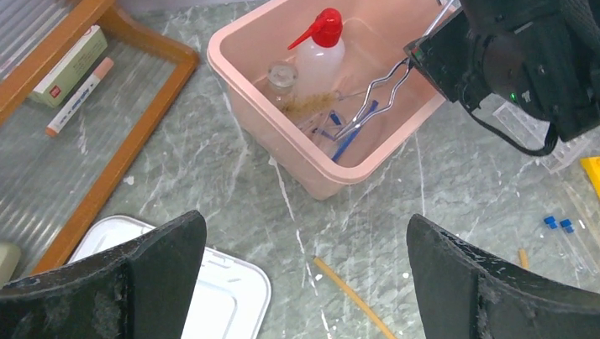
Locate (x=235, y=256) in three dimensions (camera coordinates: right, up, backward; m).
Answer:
(-0.076, -0.103, -0.434)

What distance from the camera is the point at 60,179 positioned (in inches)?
17.38

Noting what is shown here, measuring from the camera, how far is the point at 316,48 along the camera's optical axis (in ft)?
1.426

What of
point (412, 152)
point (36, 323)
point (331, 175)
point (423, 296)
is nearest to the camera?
point (36, 323)

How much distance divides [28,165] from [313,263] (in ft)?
1.173

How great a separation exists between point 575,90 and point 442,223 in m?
0.326

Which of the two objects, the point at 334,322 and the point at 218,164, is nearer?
the point at 334,322

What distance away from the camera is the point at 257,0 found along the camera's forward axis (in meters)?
0.602

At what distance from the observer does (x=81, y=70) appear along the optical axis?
46.8cm

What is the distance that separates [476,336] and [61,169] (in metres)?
0.490

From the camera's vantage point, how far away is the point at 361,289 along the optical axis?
0.437 m

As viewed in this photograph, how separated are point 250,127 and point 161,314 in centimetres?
35.9

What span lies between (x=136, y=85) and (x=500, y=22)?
0.457 metres

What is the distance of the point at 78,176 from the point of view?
17.53 inches

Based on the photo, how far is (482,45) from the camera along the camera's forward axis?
23.7 centimetres

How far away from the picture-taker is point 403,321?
427 millimetres

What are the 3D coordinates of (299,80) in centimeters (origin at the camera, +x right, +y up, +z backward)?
(0.0, 11.5, -47.1)

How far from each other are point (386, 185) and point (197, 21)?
1.243 ft

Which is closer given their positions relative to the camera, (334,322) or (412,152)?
(334,322)

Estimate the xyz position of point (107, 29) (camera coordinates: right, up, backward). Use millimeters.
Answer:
(-264, 193, -515)

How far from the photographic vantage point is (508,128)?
0.565 meters

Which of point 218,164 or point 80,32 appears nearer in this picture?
point 80,32

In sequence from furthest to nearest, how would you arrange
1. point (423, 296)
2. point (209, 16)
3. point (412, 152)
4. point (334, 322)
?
point (209, 16) > point (412, 152) > point (334, 322) > point (423, 296)
